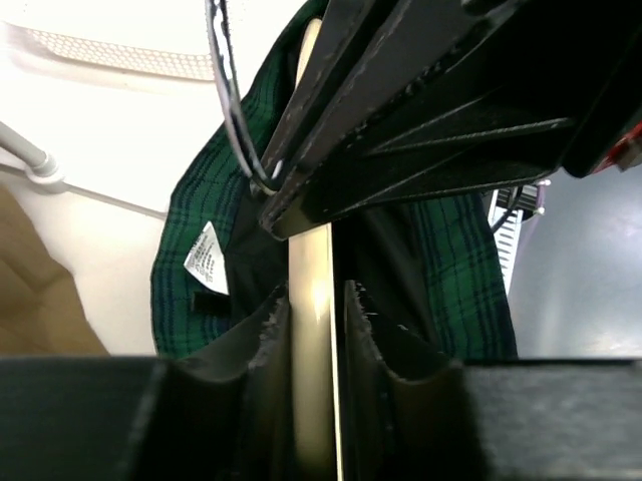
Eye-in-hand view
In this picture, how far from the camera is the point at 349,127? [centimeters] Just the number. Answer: 8.6
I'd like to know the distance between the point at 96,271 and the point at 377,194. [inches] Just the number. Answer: 18.9
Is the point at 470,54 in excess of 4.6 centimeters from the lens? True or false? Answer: True.
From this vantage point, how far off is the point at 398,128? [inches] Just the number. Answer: 3.5
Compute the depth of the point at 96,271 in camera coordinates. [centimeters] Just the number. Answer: 48.1
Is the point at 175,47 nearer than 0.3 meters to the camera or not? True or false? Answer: False.
